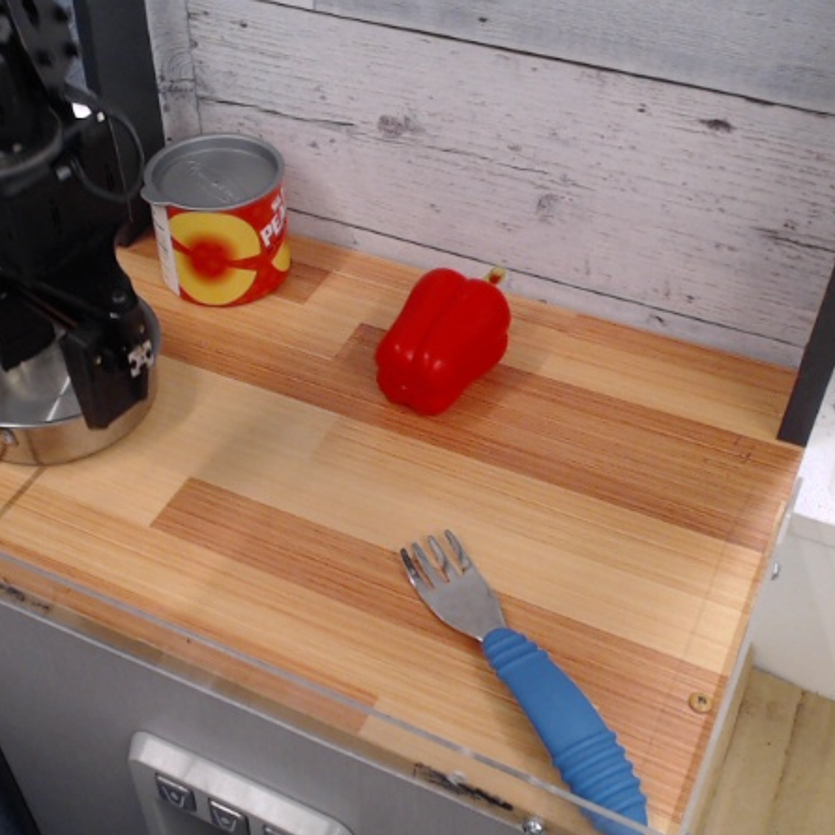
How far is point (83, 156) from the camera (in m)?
0.377
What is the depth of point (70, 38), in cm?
36.5
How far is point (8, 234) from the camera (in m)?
0.377
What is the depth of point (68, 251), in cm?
39.3
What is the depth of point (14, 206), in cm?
36.5
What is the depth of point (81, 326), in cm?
39.0
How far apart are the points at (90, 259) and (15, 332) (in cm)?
7.6
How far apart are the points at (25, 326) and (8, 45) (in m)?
0.141
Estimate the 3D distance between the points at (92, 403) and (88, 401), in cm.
0.2
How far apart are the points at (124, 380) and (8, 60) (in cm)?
12.6
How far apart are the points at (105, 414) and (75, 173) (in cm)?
8.8
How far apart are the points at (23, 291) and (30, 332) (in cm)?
4.5
